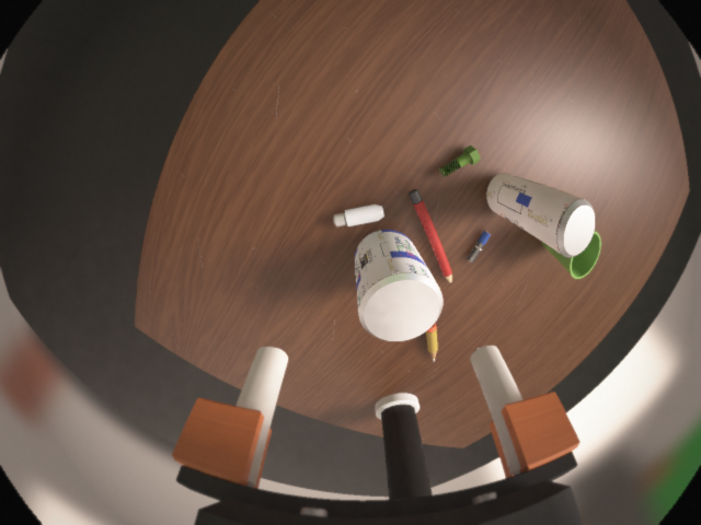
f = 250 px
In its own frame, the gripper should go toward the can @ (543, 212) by 15 cm to the right and 3 cm up.
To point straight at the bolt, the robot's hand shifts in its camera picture up.
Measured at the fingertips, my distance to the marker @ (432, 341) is 30 cm.
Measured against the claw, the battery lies right.
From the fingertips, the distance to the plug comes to 19 cm.
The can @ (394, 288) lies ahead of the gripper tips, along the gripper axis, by 10 cm.
